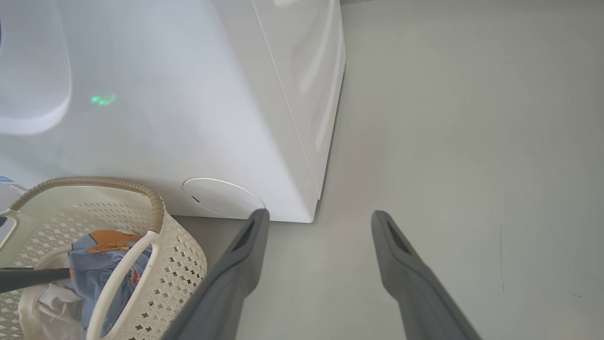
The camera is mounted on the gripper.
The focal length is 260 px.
Point (x=410, y=205) has a depth from the camera of 346 mm.
The depth at the round cover at (x=223, y=196) is 323 mm.
The photo places point (x=136, y=27) at a depth of 159 mm.
From the lens, the white washing machine at (x=185, y=90) is about 193 mm away.
Between point (x=545, y=312) and point (x=569, y=230), the one that lies farther from the camera is point (x=569, y=230).
The photo places point (x=410, y=130) at a depth of 428 mm.
